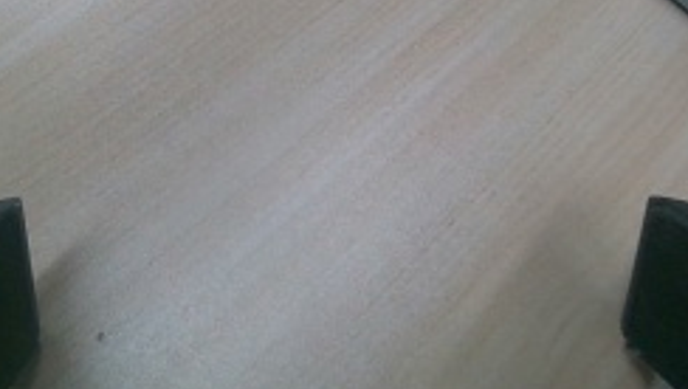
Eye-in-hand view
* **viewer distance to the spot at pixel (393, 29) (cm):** 13
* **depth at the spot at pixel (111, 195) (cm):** 10
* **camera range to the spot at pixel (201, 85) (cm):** 12
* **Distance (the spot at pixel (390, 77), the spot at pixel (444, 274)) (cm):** 4
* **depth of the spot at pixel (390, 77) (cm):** 12
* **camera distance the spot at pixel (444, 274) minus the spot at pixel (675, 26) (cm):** -3
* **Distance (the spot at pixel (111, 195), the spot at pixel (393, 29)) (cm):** 6
